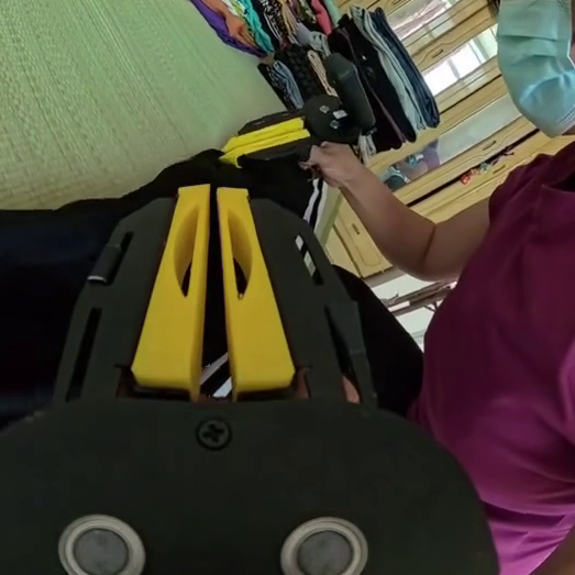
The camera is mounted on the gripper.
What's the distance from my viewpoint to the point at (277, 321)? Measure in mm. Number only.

81

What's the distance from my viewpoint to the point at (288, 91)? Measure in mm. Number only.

961

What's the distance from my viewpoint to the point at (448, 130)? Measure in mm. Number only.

1931

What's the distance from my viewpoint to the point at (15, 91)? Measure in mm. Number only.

193

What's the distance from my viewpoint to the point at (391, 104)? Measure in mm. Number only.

937

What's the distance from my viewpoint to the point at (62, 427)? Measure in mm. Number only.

48

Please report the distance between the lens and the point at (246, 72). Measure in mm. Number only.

829

